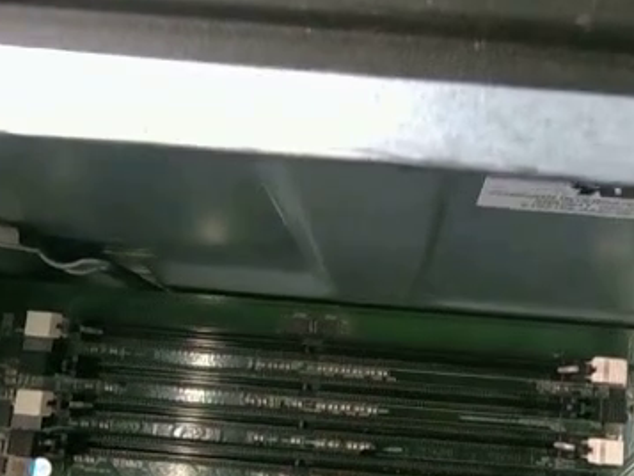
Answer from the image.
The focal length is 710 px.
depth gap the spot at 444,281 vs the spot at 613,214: 5.9 cm.
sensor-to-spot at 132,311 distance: 20.4 cm.
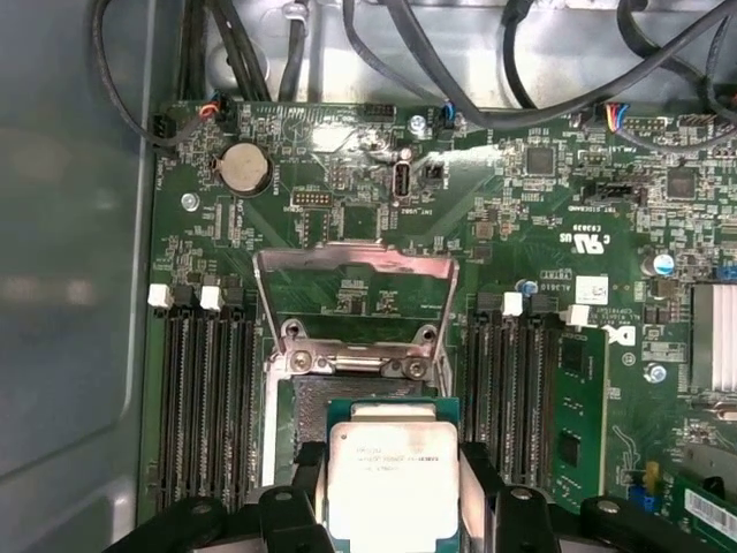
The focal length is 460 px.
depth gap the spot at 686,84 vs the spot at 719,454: 5.1 cm.
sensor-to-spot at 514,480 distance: 18.3 cm.
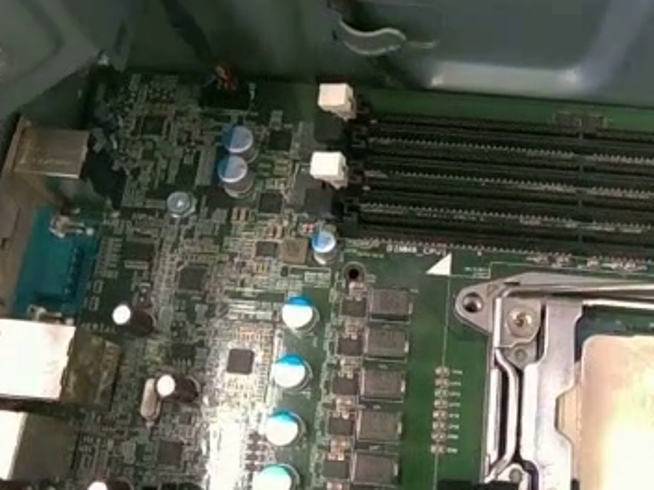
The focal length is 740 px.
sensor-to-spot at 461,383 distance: 18.7 cm.
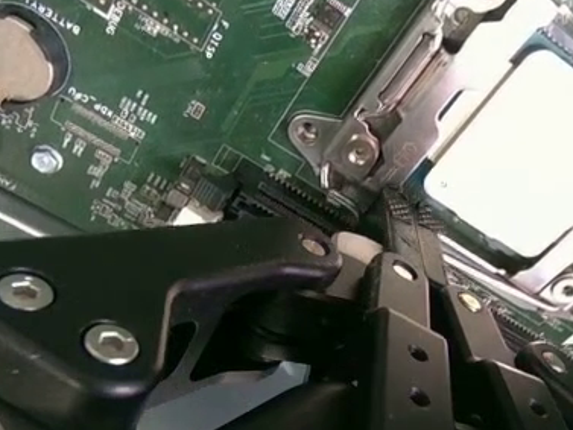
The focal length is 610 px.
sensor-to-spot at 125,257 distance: 8.7 cm.
